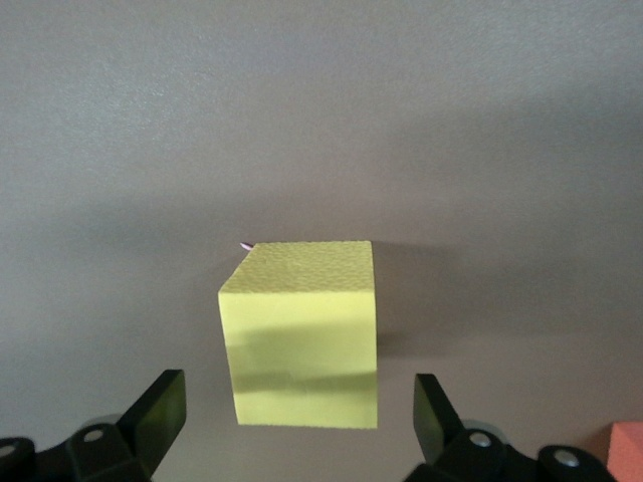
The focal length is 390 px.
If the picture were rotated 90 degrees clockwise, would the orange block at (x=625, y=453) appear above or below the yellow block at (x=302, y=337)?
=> below
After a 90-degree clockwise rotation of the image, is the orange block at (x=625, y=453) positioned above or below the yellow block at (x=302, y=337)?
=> below
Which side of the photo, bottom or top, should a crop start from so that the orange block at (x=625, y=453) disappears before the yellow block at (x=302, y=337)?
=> bottom
